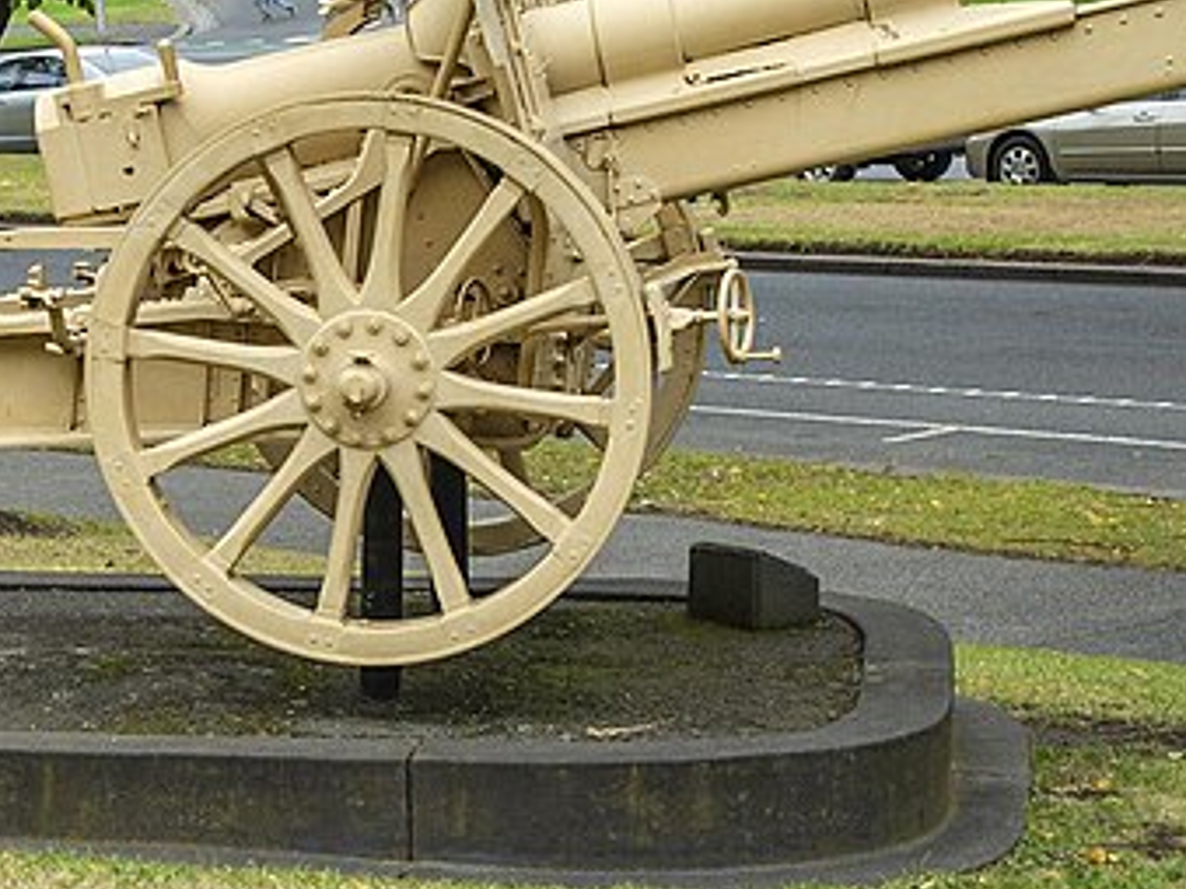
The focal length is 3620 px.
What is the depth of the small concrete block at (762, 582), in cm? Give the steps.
Endpoints: (686, 581), (822, 597)
True size ≈ 37.1 cm
Size in the image = √((822 - 686)² + (597 - 581)²) = 137 px
Distance from the camera = focal length × true size / size in the image = 3620 × 37.1 / 137 = 980.3 cm
